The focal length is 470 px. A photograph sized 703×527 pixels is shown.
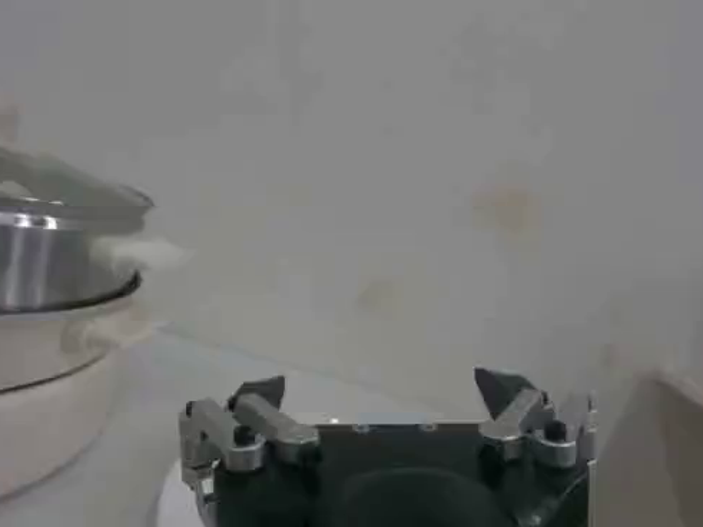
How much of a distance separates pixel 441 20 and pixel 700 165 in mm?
431

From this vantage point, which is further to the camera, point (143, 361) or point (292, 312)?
point (292, 312)

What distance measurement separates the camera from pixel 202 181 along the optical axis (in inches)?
27.24

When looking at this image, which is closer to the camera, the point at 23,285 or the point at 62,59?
the point at 23,285

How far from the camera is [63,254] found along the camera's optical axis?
0.31 metres

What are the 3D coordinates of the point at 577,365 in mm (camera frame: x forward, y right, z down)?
(717, 354, 160)

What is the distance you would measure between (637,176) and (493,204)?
0.704ft

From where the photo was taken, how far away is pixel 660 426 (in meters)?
0.73

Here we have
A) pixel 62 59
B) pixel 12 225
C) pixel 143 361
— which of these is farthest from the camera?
pixel 62 59

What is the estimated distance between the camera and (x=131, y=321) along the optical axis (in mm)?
374

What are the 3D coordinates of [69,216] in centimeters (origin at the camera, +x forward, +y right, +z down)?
(30.6, -18.4, -3.0)

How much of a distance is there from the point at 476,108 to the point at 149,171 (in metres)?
0.48

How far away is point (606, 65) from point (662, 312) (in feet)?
1.24

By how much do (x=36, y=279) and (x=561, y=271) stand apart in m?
0.65

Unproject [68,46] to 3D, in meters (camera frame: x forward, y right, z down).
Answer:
(0.668, -0.402, -0.307)

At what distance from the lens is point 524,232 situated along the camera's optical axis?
2.262ft

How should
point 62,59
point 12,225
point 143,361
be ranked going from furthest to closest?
point 62,59, point 143,361, point 12,225

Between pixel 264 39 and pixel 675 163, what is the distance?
0.62 meters

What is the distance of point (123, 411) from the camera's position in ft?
1.59

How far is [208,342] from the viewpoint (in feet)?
2.35

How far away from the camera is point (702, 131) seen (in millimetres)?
658

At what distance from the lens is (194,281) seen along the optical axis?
0.71 meters

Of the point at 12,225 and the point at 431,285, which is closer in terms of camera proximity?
the point at 12,225
